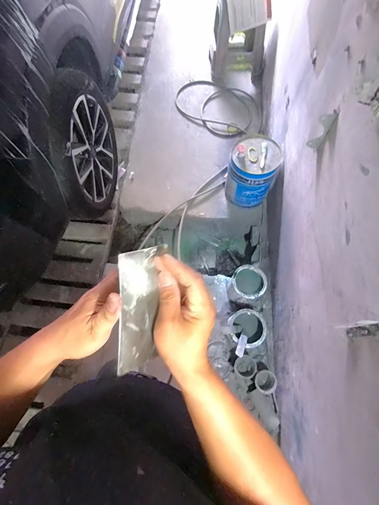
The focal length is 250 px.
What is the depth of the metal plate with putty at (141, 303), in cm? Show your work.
Edges: (142, 248), (141, 369)
True size ≈ 13.4 cm
Size in the image = √((142 − 141)² + (369 − 248)²) = 121 px
Distance from the camera = focal length × true size / size in the image = 250 × 13.4 / 121 = 27.7 cm
